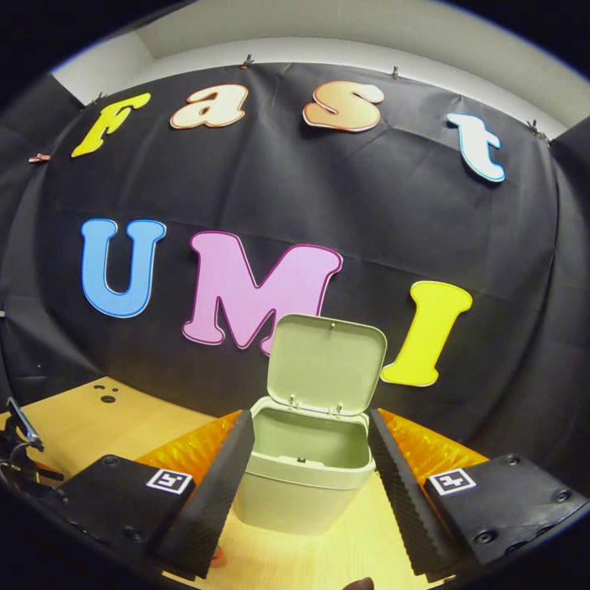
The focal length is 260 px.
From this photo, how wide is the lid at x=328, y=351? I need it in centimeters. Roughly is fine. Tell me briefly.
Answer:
For the lid at x=328, y=351, the width is 19cm.
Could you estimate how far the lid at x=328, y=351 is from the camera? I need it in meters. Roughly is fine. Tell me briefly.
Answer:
The lid at x=328, y=351 is at a depth of 0.44m.
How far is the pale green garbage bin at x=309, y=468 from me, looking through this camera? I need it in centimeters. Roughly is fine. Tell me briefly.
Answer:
The camera is separated from the pale green garbage bin at x=309, y=468 by 26cm.
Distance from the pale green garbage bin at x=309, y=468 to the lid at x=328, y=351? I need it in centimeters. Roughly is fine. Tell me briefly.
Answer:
Straight-line distance, the lid at x=328, y=351 to the pale green garbage bin at x=309, y=468: 23cm.
